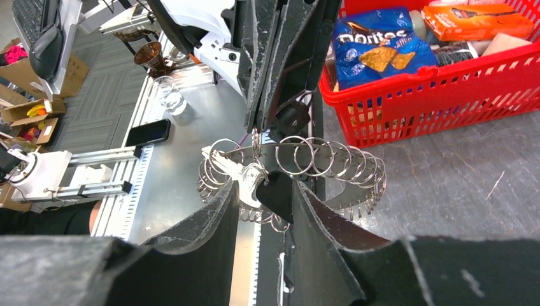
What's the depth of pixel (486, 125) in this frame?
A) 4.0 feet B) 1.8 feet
B
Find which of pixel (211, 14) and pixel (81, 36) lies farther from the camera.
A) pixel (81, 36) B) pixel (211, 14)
A
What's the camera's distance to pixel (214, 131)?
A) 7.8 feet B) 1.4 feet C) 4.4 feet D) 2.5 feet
D
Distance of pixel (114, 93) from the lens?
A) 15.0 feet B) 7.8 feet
B
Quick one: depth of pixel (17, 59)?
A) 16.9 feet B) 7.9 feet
B
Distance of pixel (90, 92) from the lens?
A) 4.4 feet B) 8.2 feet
B
